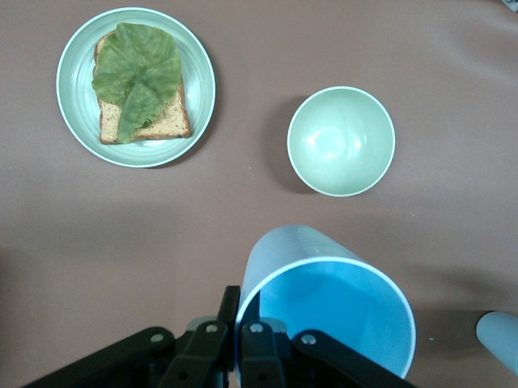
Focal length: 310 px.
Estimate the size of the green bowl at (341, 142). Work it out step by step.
Physical size ≈ 13.6 cm
Edges: (341, 86), (341, 196)
Apparent size = 196 - 86 = 110 px
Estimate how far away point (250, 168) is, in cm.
43.6
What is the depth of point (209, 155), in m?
0.431
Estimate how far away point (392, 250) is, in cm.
45.8
